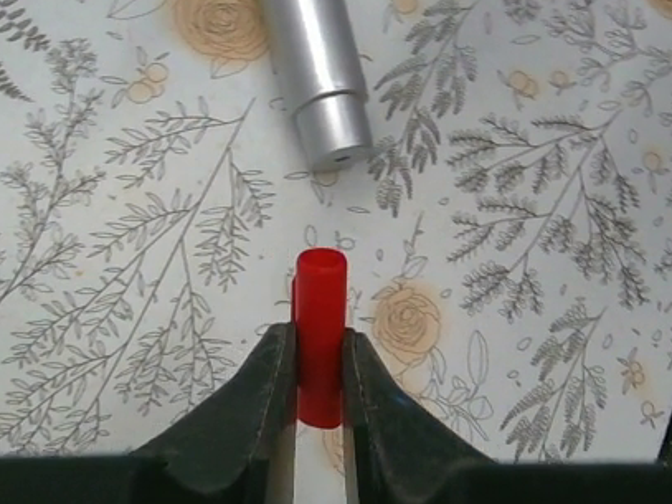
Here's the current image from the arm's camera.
- I'd like the distance from the camera to the point at (132, 70). Give it in centimetres. Tell me briefly.
- Around 24.7 cm.
- Next, the distance between the point at (451, 247) and the point at (415, 364). Give it in centimetres. Tell me briefly.
- My estimate is 4.9 cm.
- Say the depth of the point at (415, 364). Give it in centimetres. Tell me briefly.
- I'd estimate 24.2 cm.
- So how far away from us is the point at (582, 162) in this picture? Give it in centimetres. Tell me briefly.
- 28.0 cm.
- How far apart are the point at (299, 48) and the point at (210, 61) in real space, point to point? Give it in centimetres. Tell me briefly.
- Roughly 4.1 cm in a straight line.
- What depth does the camera see the point at (70, 83) at? Give it in centimetres. Tell me briefly.
- Roughly 24.0 cm from the viewpoint.
- distance from camera to the point at (451, 247)? Give it in centimetres. Tell me briefly.
- Somewhere near 25.7 cm.
- From the camera, how far is the point at (299, 48)? Give it in centimetres. Tell me briefly.
- It's 23.6 cm away.
